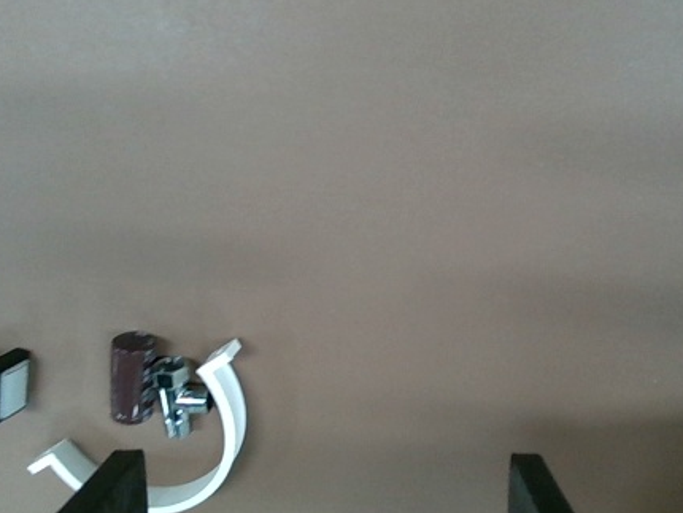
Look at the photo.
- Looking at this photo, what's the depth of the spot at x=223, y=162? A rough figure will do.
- Somewhere near 403 mm.
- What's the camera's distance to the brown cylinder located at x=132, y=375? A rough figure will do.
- Close to 436 mm.
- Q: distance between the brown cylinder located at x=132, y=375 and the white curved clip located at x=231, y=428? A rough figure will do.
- 78 mm or so.
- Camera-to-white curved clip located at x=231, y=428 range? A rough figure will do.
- It's about 436 mm away.
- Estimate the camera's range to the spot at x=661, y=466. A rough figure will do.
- 421 mm.
